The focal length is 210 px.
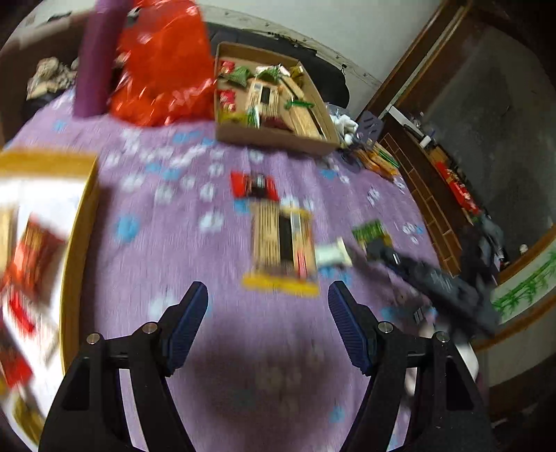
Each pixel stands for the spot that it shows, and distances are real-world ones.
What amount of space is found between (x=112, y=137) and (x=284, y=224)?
0.828ft

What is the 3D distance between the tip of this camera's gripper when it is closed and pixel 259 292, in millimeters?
68

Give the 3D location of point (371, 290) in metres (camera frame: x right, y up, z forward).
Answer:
(0.138, -0.082, 0.254)

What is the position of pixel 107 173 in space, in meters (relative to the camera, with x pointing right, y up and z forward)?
(-0.179, 0.061, 0.184)

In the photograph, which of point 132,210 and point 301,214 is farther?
point 301,214

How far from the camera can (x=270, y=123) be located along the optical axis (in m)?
0.27

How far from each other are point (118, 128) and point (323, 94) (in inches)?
54.19

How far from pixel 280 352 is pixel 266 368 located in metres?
0.02

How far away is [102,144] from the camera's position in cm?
19.8

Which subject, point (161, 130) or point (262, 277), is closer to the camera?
point (262, 277)

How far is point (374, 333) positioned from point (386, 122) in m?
1.52

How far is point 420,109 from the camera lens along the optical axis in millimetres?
1047

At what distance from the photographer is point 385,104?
125.5 cm

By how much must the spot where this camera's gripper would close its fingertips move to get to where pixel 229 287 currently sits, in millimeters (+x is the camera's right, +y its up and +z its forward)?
(-34, -17, 54)

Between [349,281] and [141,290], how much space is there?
0.23 m

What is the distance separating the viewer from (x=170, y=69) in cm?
21.6

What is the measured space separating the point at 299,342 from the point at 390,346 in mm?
136

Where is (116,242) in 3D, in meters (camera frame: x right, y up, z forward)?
(-0.135, -0.012, 0.156)

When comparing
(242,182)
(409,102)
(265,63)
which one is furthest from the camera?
(409,102)

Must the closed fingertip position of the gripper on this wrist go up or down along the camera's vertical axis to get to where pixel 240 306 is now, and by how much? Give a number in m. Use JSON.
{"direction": "down", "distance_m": 0.034}

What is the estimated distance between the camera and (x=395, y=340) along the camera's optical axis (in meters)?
0.06

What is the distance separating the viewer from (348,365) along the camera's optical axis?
0.18 m

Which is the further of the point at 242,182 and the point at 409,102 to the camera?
the point at 409,102

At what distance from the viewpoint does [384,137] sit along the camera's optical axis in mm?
1164

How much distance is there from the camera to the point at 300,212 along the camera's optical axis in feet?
0.81

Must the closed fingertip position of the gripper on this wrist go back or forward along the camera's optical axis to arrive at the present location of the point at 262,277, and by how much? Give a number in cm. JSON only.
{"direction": "forward", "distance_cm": 7.2}

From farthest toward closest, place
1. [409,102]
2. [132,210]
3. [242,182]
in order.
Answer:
[409,102] > [242,182] > [132,210]
